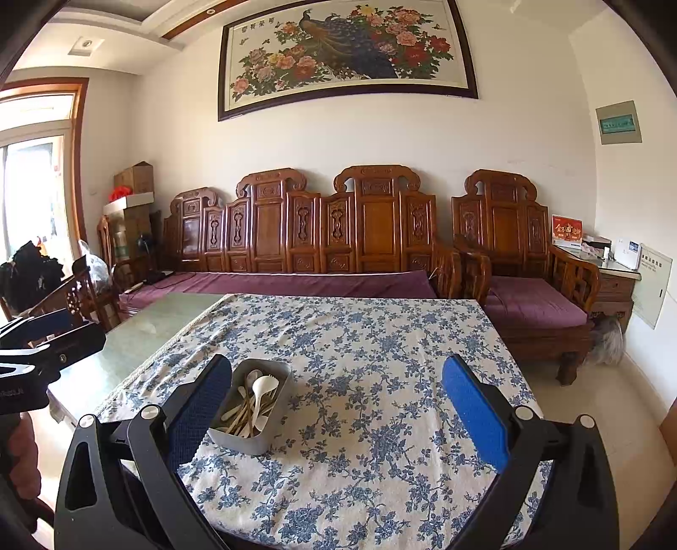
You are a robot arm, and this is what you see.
The z-distance from the camera to the spot at (410, 110) is 129 centimetres.
Comparing the spot at (372, 372) and the spot at (192, 187), the more distant object is the spot at (192, 187).
The spot at (427, 222) sits 144 centimetres from the camera.
The actual distance between the spot at (410, 110) and the spot at (192, 187) is close to 168 centimetres.
The camera sees the spot at (326, 224) at a depth of 157 centimetres.
Measured from the camera, the spot at (206, 240) is 177 centimetres away.
In camera coordinates, the spot at (343, 248) has a depth of 156 centimetres.
